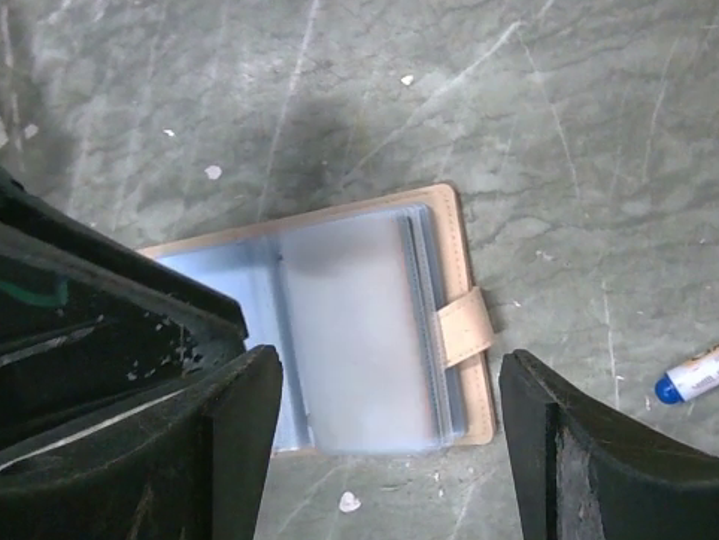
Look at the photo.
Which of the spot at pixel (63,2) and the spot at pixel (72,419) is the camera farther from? Comparing the spot at pixel (63,2) with the spot at pixel (72,419), the object at greater depth is the spot at pixel (63,2).
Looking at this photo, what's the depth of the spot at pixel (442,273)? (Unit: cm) In this image, the depth of the spot at pixel (442,273) is roughly 23.1 centimetres.
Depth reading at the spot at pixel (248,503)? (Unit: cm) From the lens, the spot at pixel (248,503) is about 11.8 centimetres away.
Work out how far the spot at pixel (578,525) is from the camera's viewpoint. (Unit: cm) The camera depth at the spot at pixel (578,525) is 7.5 centimetres.
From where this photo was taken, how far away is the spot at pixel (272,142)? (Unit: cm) The camera's distance to the spot at pixel (272,142) comes out to 26.0 centimetres.
